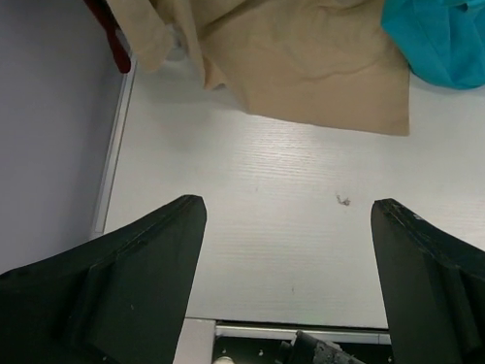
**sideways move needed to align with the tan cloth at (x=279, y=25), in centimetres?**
2.5 cm to the left

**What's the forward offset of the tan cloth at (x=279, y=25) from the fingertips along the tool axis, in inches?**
approx. 15.1 in

